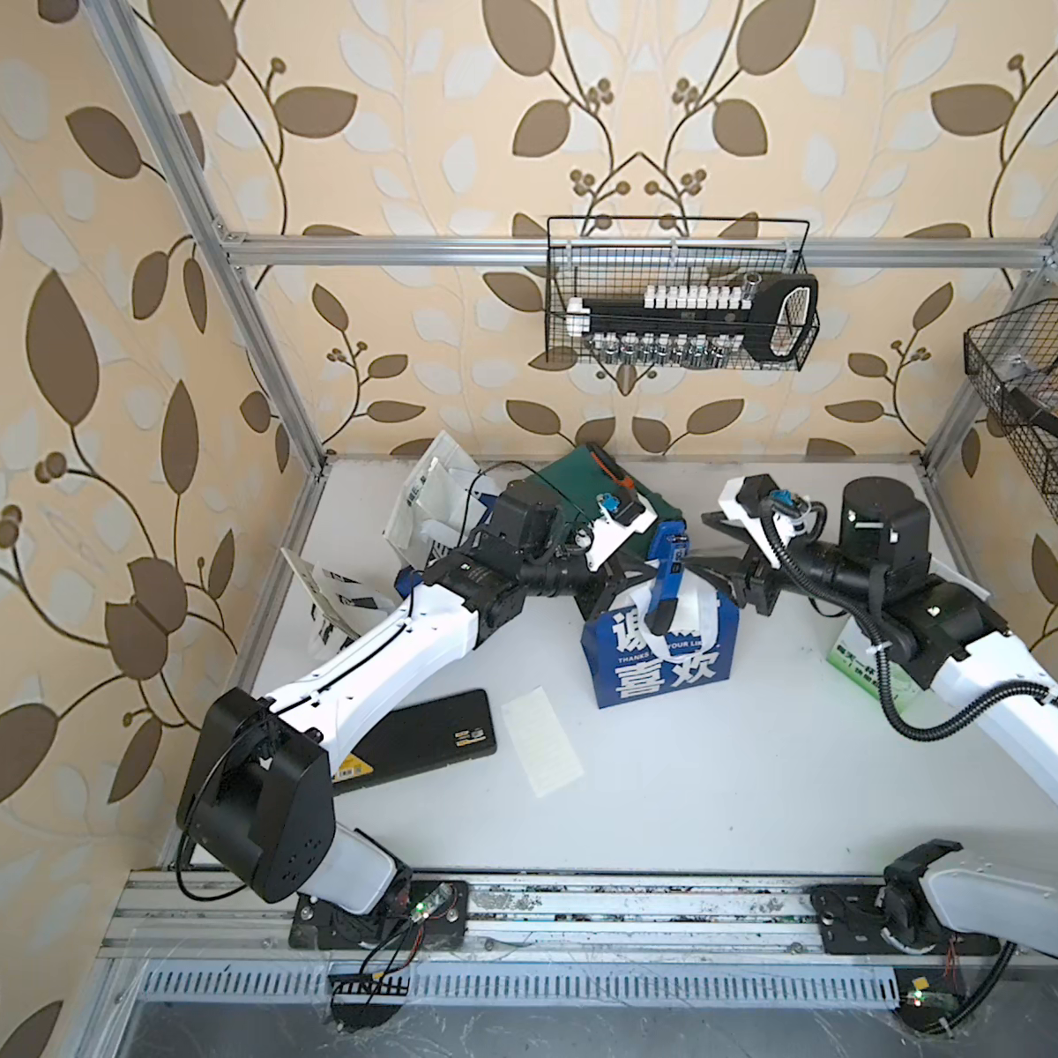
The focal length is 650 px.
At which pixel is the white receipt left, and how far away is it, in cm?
(550, 759), 88.1 cm
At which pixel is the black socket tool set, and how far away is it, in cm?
(763, 319), 85.3 cm
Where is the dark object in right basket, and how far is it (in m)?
(1048, 423), 0.752 m
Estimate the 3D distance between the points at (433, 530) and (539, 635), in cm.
22.7
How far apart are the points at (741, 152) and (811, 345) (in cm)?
26.6
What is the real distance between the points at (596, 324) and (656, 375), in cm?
27.3
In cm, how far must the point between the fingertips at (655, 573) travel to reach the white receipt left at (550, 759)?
31.1
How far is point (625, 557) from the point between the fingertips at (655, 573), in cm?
5.7
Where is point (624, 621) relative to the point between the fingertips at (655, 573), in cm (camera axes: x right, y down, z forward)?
-3.3, 6.6, 6.0
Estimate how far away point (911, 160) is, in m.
0.856
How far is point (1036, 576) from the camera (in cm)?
100.9
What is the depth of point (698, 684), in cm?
91.6
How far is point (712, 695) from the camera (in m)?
0.924
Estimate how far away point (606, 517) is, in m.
0.675
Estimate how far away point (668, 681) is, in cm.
89.2
